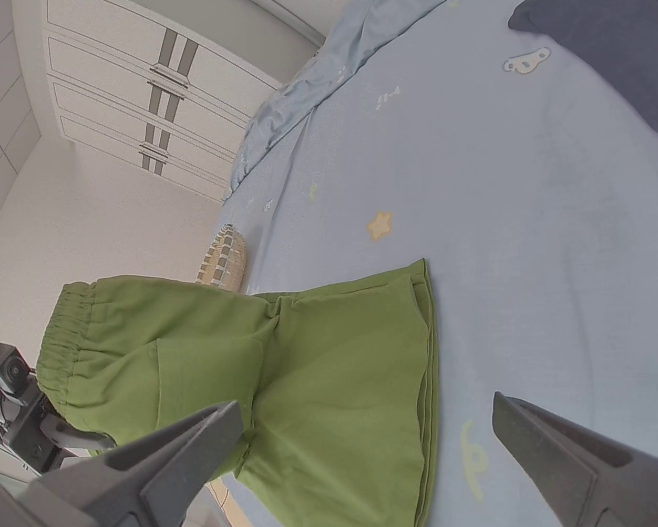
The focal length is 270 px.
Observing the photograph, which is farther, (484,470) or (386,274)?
(386,274)

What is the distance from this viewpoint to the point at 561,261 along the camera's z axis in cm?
13.5

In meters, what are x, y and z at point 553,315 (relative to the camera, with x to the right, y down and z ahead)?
(0.134, 0.031, 0.130)

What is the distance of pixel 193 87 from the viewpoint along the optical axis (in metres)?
1.285

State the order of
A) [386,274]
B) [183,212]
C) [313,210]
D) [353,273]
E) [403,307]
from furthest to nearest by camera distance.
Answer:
[183,212], [313,210], [353,273], [386,274], [403,307]

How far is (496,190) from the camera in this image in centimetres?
19.1

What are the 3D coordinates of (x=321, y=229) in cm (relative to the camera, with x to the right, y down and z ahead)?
(-1.1, -5.0, 40.4)

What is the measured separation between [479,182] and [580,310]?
133 millimetres

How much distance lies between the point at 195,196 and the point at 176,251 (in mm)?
689

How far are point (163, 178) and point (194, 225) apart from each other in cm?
59.5

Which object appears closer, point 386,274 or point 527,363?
point 527,363

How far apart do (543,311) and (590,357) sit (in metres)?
0.040

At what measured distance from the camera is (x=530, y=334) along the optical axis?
0.139 m

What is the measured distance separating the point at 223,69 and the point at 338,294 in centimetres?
144.6

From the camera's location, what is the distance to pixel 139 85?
4.182ft

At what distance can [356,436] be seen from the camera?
0.643ft

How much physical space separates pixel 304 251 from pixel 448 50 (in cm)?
36.8

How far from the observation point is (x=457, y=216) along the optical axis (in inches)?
8.49

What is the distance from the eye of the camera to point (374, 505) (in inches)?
6.19

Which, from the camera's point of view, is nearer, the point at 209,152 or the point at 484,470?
the point at 484,470

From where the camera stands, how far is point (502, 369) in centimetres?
14.6

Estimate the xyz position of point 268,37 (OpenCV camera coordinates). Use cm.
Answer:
(-35.2, -120.9, 121.4)

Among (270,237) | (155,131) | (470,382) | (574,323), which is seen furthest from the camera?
(155,131)
